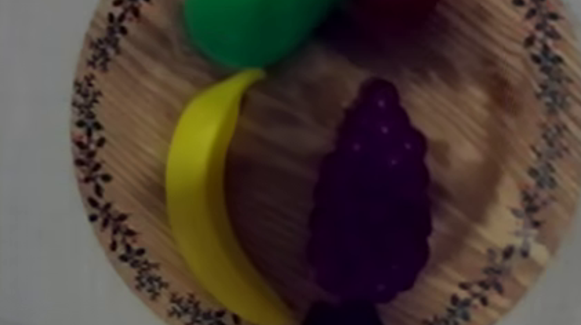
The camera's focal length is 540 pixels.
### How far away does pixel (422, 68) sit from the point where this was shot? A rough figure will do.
0.28 metres

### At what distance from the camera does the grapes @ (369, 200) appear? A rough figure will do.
0.26 metres

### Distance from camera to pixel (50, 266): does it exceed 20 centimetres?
yes

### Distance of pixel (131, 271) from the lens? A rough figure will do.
0.32 metres

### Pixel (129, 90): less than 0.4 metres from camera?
yes

